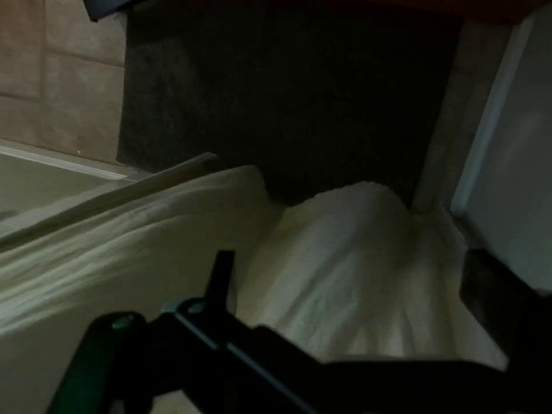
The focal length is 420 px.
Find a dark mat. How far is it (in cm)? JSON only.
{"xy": [276, 103], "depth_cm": 114.1}
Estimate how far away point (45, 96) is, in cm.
125.6
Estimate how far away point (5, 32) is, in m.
1.218
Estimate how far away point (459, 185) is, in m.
1.098
